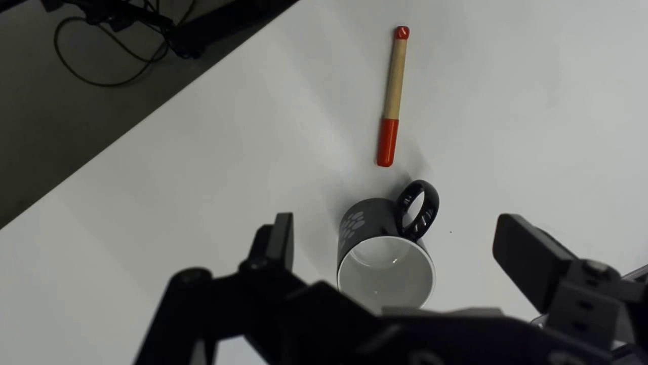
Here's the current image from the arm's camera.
(1) How far into the scene is point <396, 304>, counting from the camera?
Solution: It's roughly 0.370 m from the lens.
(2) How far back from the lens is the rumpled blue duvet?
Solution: I can't see the rumpled blue duvet here.
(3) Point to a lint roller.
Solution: I don't see any lint roller in this image.
(4) Locate a side handle with one point.
Solution: <432, 207>
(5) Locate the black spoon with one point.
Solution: The camera can't see the black spoon from here.
